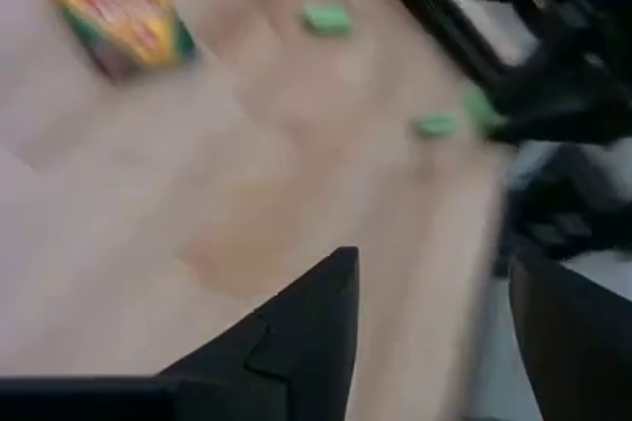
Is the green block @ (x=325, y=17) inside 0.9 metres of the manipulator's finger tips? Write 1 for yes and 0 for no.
1
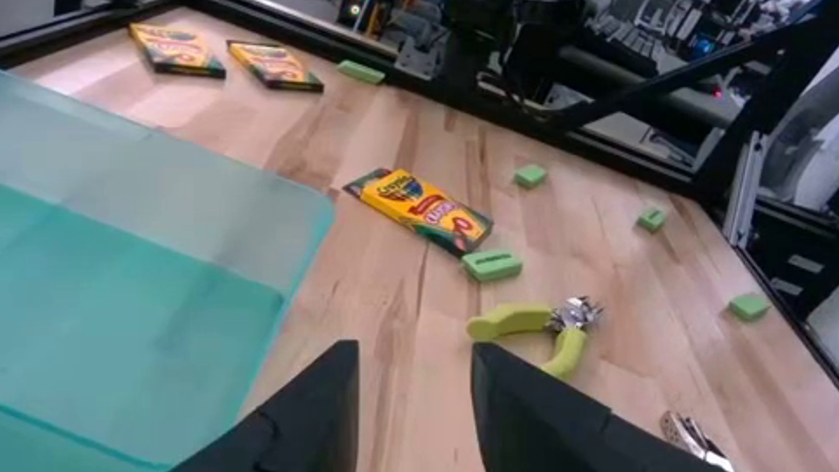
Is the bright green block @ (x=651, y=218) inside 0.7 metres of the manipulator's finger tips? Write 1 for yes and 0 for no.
1
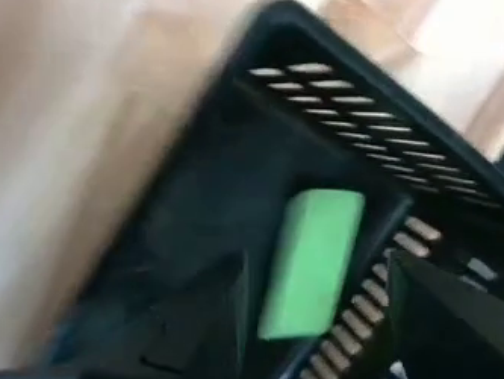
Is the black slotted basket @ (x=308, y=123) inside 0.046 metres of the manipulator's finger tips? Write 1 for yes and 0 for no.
0
